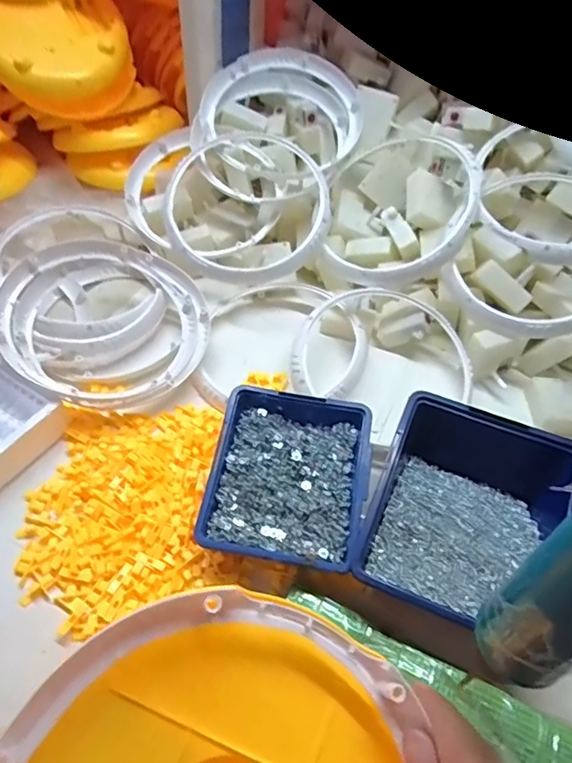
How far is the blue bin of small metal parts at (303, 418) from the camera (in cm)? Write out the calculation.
Edge pixels: (303, 395), (271, 560)
Real size ≈ 13.7 cm
Apparent size = √((303 - 271)² + (560 - 395)²) = 168 px
Focal length ≈ 530 px
Depth = focal length · real size / apparent size = 530 · 13.7 / 168 = 43.2 cm
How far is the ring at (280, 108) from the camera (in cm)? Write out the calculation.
Edge pixels: (203, 91), (362, 127)
Real size ≈ 19.1 cm
Apparent size = √((362 - 203)² + (127 - 91)²) = 163 px
Depth = focal length · real size / apparent size = 530 · 19.1 / 163 = 62.1 cm
